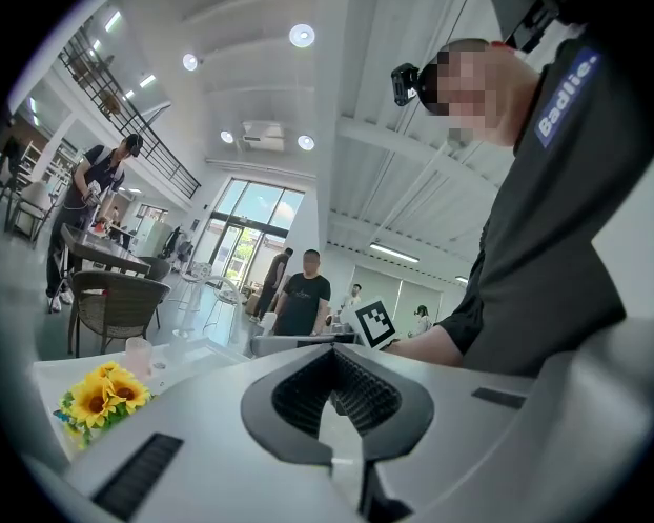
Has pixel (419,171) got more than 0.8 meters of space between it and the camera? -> yes
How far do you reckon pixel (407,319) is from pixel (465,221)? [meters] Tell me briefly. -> approx 3.67 meters
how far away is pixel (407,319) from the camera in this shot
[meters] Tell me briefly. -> Close to 4.66 meters.
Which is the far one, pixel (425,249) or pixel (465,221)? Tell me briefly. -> Pixel (425,249) is more distant.
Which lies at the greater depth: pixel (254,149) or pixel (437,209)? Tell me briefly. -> Looks like pixel (254,149).
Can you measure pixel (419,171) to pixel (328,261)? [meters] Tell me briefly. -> Best guess: 3.62 meters.
